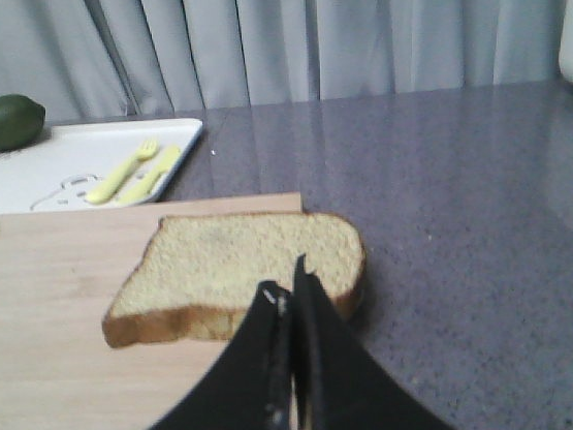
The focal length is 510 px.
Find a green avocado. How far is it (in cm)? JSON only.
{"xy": [9, 122], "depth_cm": 63.9}
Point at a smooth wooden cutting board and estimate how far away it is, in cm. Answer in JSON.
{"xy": [37, 371], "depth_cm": 26.2}
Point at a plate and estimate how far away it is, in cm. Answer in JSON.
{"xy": [49, 175], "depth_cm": 56.9}
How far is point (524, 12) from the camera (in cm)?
70.2
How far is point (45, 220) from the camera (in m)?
0.427
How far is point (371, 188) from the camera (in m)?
0.467
